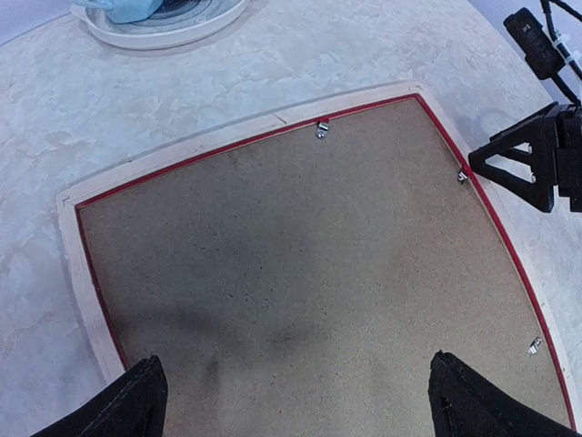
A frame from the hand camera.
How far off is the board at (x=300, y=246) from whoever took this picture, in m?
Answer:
The depth is 0.209 m.
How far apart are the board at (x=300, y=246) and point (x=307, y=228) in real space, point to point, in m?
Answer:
It comes to 0.014 m.
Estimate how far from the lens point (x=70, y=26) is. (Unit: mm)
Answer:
260 mm.
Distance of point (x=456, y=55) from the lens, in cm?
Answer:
It's about 34.9 cm away.
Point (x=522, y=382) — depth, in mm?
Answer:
It's roughly 202 mm from the lens.
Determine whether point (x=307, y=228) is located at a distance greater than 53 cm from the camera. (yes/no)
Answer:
no
